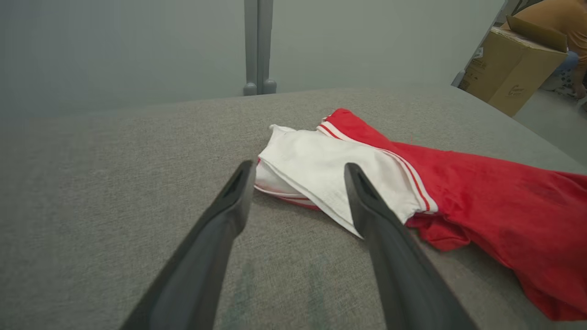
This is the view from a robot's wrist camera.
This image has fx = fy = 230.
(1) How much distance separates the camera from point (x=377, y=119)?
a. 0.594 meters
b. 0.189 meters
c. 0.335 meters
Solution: c. 0.335 meters
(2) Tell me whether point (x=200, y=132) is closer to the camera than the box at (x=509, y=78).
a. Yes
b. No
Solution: a. Yes
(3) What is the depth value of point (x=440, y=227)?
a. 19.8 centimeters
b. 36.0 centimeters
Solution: a. 19.8 centimeters
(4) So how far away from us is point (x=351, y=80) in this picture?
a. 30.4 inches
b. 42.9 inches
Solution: a. 30.4 inches
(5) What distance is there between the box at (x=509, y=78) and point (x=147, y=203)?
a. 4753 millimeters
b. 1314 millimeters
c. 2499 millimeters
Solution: b. 1314 millimeters
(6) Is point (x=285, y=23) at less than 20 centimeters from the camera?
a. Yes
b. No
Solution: b. No
